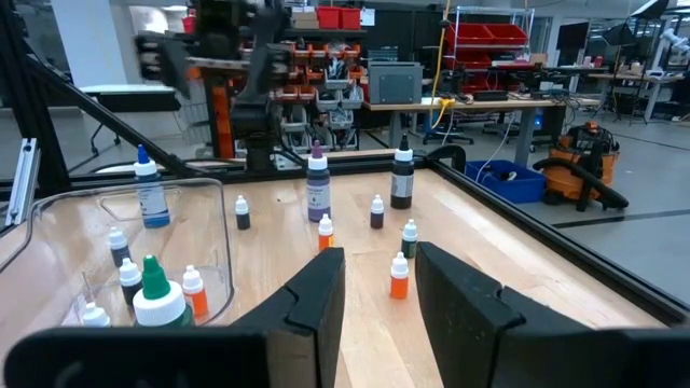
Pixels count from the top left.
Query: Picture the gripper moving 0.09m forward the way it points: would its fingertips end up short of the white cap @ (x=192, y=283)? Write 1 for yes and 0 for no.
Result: 1
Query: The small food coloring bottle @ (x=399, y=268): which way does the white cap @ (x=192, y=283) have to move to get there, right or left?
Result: right
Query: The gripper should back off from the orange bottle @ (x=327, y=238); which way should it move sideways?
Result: right
